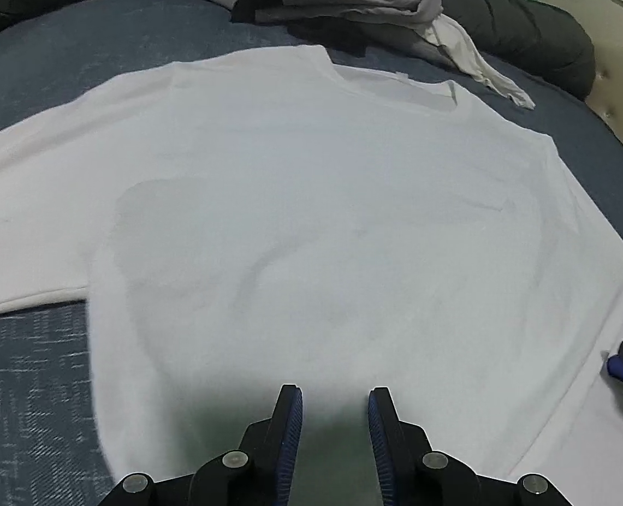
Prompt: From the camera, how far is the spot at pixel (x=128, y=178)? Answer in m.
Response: 0.153 metres or so.

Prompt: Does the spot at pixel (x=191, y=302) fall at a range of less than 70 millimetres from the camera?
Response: No.

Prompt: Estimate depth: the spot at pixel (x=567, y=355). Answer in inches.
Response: Looks like 6.3 inches.

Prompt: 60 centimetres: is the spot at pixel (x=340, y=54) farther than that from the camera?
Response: No.

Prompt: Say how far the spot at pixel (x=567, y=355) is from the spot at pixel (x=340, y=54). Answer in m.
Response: Just about 0.380 metres.

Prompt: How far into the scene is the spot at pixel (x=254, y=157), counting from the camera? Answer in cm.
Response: Looks like 18.3 centimetres.

